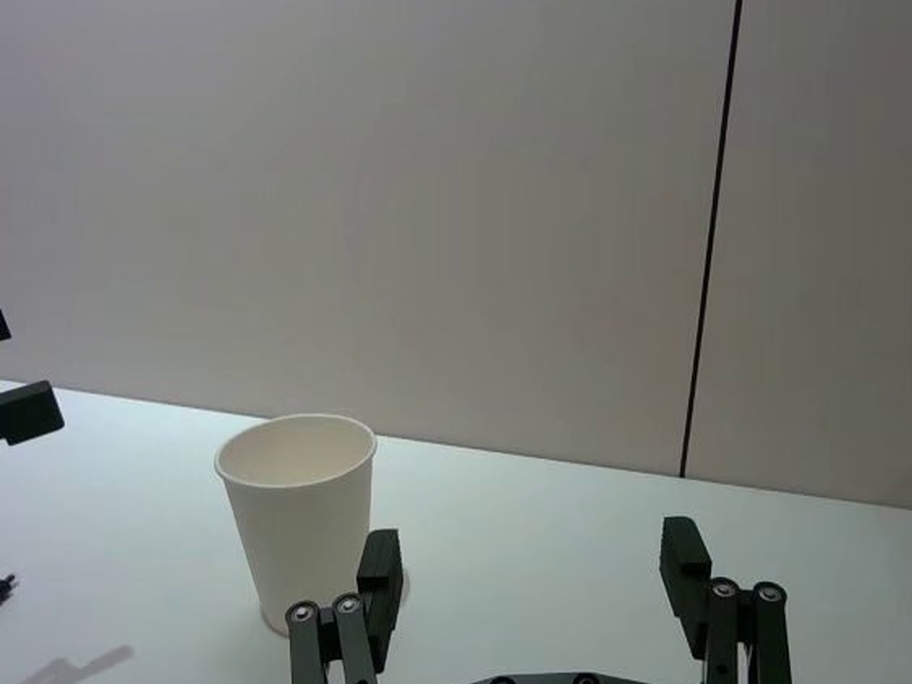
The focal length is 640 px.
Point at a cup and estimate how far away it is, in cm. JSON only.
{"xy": [297, 469], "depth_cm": 40.8}
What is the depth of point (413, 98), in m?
0.511
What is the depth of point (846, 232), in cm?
45.6
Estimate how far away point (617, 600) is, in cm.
42.3
